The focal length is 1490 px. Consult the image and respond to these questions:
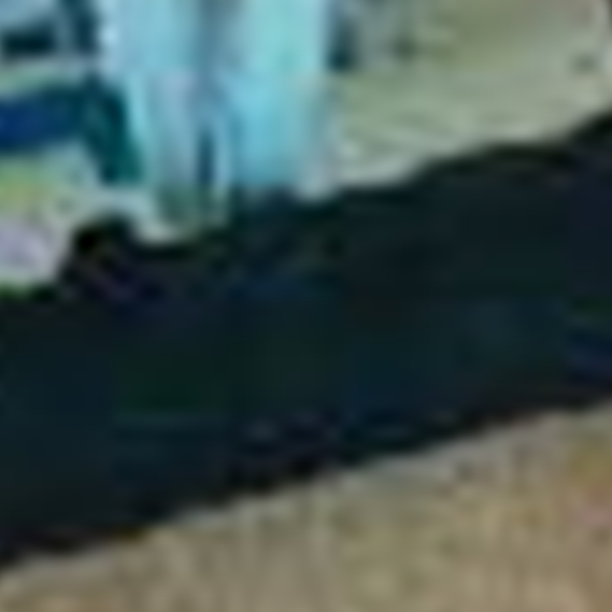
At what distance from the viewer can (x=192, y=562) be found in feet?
0.934

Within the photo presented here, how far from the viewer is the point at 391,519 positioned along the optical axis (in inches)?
11.32

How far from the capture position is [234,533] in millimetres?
287

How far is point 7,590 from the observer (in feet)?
0.930
